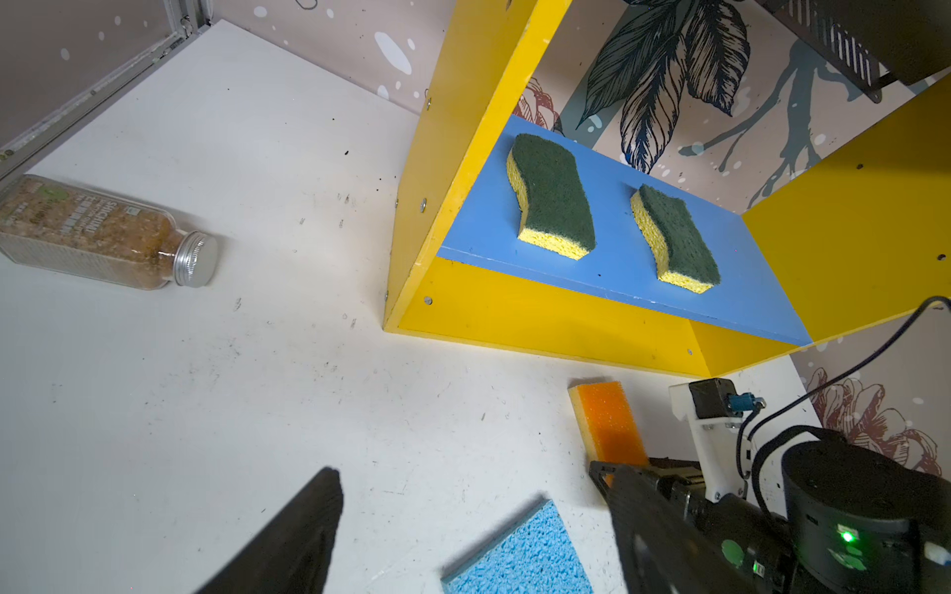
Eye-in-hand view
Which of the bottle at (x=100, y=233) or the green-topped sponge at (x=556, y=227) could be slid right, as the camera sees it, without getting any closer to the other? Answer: the green-topped sponge
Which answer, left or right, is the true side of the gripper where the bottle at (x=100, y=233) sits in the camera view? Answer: left
